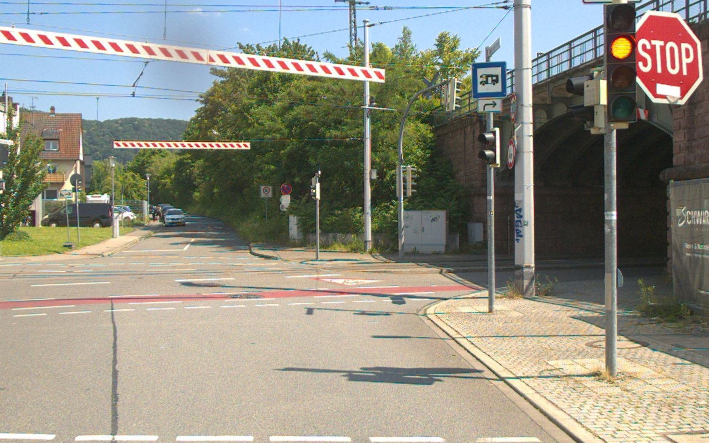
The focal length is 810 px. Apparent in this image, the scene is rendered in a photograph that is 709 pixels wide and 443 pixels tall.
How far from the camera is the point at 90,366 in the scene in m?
8.49

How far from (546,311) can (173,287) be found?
28.3 ft

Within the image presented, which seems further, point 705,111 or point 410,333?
point 705,111

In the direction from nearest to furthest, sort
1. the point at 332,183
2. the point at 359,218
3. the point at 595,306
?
the point at 595,306 < the point at 359,218 < the point at 332,183

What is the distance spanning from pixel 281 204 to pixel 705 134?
1009 inches

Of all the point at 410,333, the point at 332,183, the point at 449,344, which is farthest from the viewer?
the point at 332,183

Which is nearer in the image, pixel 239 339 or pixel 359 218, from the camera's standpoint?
pixel 239 339

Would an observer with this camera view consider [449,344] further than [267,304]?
No

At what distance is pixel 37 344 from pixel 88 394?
10.9 ft

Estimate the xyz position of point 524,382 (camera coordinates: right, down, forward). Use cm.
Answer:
(165, 149, 791)

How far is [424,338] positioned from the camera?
36.7 ft

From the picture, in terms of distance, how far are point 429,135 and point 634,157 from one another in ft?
31.2

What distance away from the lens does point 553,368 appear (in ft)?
27.9

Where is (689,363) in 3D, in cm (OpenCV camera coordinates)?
(351, 141, 855)

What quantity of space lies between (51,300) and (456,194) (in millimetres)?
24709

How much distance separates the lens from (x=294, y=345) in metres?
10.3

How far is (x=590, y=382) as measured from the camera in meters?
7.85

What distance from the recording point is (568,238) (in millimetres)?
35795

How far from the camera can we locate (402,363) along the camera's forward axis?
29.9 feet

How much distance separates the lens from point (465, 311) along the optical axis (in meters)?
14.4

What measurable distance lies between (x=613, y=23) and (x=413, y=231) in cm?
2693

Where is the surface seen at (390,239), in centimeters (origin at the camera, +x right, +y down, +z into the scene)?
(157, 76, 3547)

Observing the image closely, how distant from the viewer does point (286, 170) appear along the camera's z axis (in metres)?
40.7
